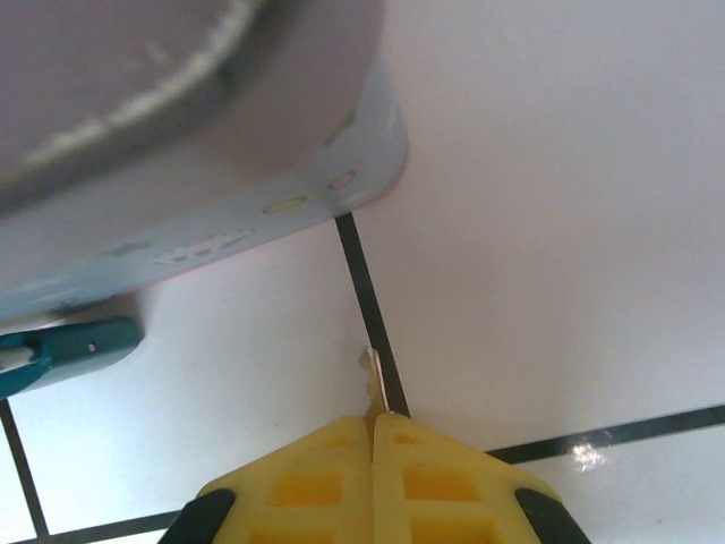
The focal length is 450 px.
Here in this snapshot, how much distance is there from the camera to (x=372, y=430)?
8.5 cm

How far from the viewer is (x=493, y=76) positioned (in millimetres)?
87

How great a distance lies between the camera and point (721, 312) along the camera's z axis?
0.084 meters

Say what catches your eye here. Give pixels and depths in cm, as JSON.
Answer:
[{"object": "teal padlock", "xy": [70, 343], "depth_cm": 8.7}, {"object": "key", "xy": [373, 383], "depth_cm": 9.7}]

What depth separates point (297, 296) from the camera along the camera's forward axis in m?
0.098

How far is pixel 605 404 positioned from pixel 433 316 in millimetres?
38

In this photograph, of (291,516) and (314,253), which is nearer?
(291,516)

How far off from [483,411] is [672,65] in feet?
0.247

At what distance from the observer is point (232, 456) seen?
10.4cm

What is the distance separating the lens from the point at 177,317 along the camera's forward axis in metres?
0.103

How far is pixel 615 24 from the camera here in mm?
83

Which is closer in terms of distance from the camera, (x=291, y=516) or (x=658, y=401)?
(x=291, y=516)

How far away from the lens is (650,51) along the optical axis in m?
0.082

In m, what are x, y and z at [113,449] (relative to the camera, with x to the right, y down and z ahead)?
(-0.061, 0.042, 0.109)

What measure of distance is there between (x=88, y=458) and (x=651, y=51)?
0.153m

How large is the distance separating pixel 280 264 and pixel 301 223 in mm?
15

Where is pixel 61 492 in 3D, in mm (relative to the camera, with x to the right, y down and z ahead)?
(-77, 55, 113)

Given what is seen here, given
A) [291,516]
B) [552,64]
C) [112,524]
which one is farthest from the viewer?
[112,524]
